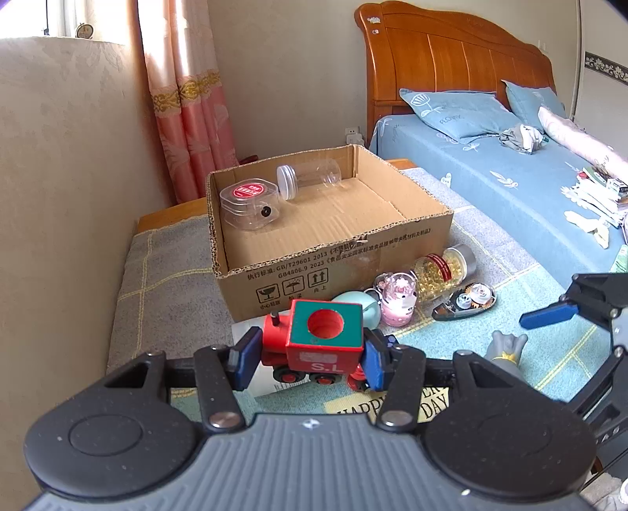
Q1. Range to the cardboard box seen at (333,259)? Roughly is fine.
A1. about 27 cm

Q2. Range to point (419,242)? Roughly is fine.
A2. about 30 cm

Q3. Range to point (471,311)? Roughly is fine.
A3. about 28 cm

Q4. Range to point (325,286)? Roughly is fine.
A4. about 29 cm

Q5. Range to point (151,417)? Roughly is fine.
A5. about 6 cm

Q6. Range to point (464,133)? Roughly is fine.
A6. about 103 cm

